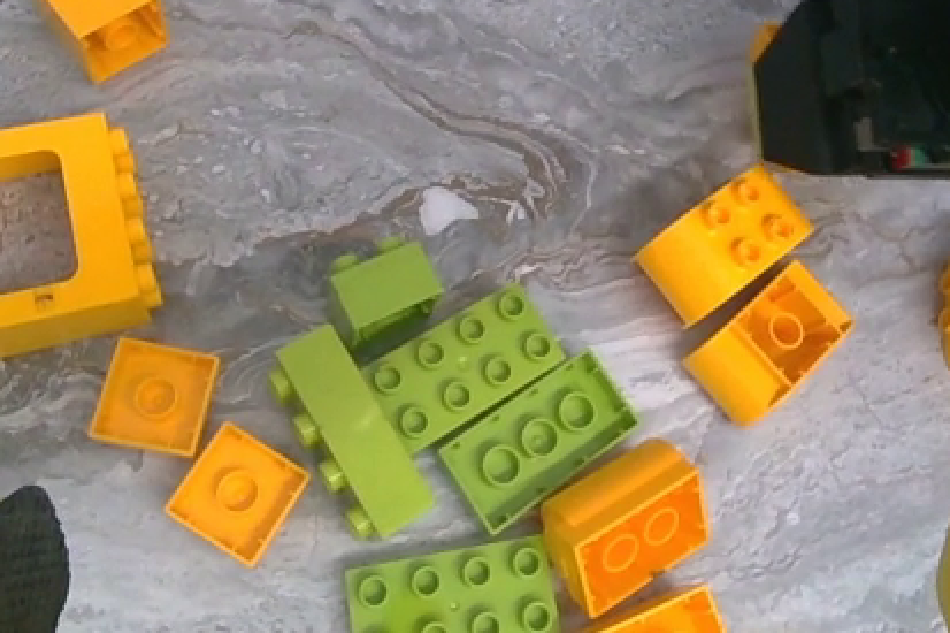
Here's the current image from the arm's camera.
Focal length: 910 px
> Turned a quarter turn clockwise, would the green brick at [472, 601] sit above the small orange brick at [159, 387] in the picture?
no
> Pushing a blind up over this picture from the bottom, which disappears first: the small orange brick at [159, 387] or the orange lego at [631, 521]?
the orange lego
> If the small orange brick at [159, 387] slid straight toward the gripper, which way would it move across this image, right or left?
right
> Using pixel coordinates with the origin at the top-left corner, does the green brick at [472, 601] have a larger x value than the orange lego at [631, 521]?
no
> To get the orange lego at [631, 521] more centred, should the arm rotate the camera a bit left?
no
